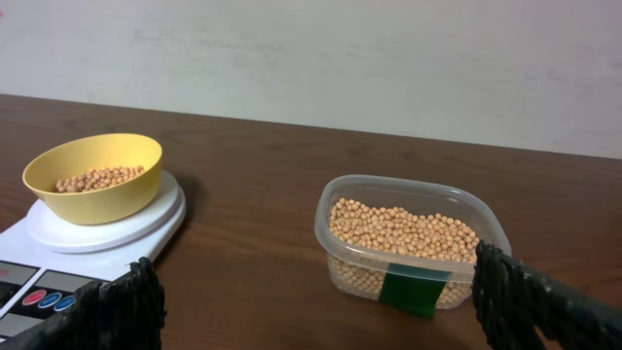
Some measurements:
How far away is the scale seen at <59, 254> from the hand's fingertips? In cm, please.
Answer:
29.7 centimetres.
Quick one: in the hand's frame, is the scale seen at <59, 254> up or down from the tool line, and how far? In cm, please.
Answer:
11.4 centimetres down.
